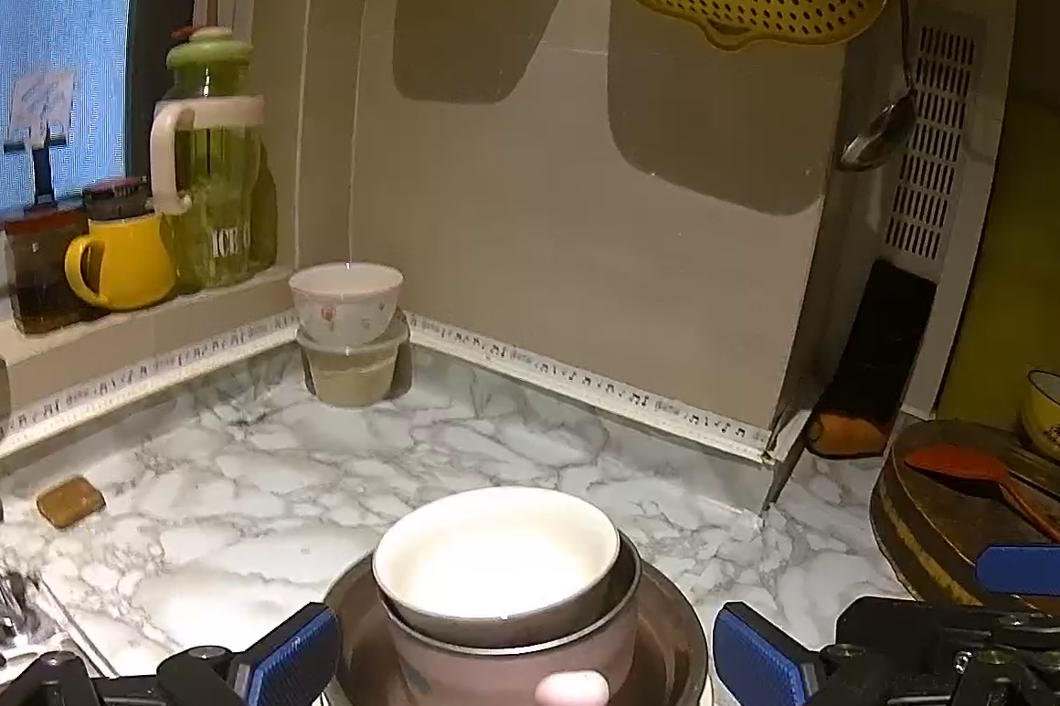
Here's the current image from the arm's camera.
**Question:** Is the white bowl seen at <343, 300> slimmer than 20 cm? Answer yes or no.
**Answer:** Yes

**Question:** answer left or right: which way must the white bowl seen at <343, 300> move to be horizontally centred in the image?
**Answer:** right

